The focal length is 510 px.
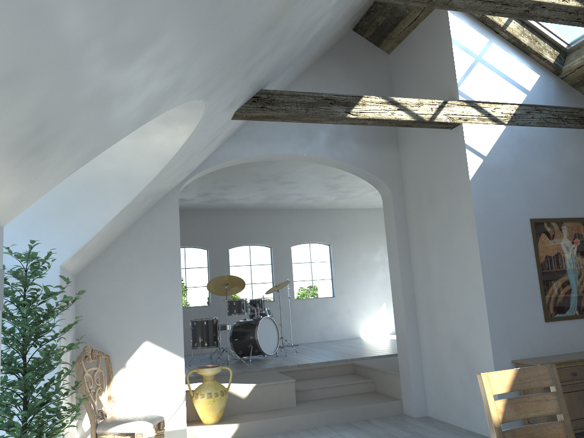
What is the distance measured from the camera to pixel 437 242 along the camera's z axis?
5.62 meters

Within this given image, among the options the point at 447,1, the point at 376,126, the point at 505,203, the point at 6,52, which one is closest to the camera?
the point at 6,52

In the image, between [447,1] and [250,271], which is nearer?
[447,1]

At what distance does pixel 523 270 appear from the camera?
5.07m

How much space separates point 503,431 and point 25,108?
2427mm

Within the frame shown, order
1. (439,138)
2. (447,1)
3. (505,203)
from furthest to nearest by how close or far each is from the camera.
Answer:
(439,138), (505,203), (447,1)

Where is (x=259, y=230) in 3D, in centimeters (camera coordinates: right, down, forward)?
(-71, 25, 1100)

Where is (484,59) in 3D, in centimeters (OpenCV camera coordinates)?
(205, -170, 539)

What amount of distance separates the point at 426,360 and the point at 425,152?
2404mm

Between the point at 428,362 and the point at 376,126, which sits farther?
the point at 376,126

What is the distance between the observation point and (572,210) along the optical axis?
540cm

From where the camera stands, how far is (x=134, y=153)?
12.5 feet

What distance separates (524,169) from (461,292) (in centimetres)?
145

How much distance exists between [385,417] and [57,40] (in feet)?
18.6

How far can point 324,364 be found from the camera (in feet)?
24.4

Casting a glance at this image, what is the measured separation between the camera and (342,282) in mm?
11377

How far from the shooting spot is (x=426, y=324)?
5858 mm

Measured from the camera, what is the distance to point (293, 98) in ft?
15.3

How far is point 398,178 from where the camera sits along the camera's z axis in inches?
248

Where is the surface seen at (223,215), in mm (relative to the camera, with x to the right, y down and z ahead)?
(-1460, -79, 10832)

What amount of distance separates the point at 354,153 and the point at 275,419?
322 cm

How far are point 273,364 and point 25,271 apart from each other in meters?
4.93

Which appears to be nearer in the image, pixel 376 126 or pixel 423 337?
pixel 423 337
